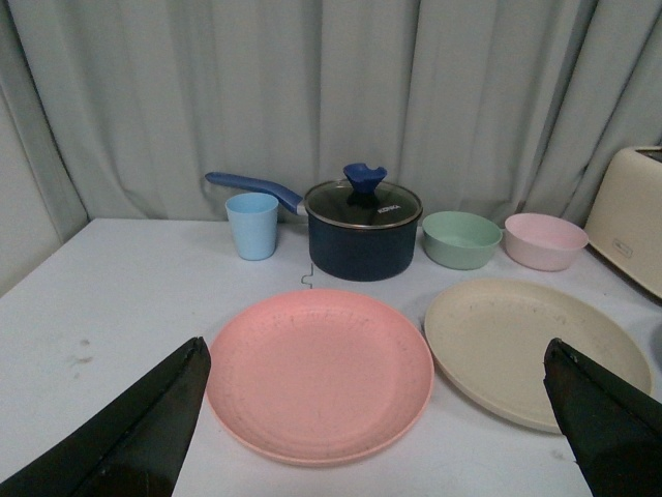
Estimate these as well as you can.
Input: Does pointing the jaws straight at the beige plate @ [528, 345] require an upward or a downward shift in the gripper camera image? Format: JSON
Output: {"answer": "down"}
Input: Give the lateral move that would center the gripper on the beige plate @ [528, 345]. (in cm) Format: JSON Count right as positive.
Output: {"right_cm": 21}
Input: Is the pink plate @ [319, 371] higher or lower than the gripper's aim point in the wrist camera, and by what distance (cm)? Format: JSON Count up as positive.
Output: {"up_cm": -25}
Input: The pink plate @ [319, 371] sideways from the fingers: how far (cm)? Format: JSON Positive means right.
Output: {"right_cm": -2}
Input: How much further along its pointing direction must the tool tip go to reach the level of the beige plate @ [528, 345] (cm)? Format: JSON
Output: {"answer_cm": 27}
